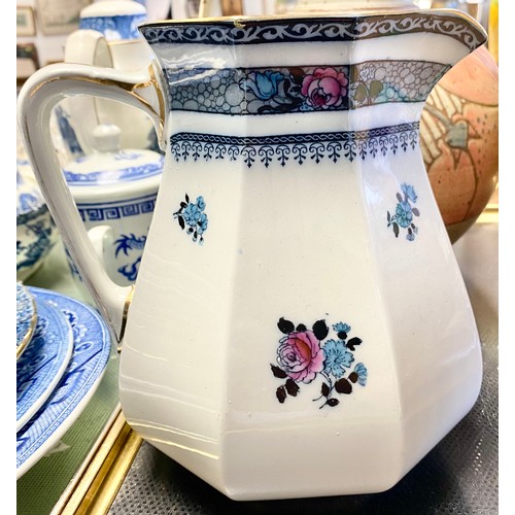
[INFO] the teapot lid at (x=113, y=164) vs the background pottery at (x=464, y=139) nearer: background pottery
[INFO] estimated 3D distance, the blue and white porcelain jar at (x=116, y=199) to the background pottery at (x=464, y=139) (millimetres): 233
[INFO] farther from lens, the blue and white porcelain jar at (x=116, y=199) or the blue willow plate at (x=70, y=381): blue and white porcelain jar
